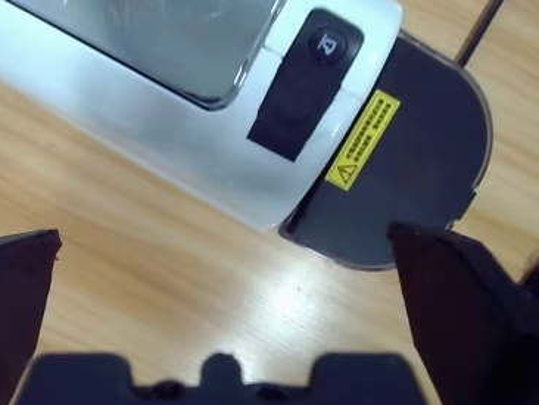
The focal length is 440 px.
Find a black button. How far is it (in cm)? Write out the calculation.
Location: (327, 44)
Edge pixels: (328, 28), (328, 65)
Size in the image = 65 − 28 = 37 px
True size ≈ 1.2 cm
Distance from the camera = focal length × true size / size in the image = 440 × 1.2 / 37 = 14.3 cm
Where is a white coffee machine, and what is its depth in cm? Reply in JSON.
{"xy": [106, 59], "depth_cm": 15.4}
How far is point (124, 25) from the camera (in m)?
0.148
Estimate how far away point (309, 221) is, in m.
0.205
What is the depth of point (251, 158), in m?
0.160
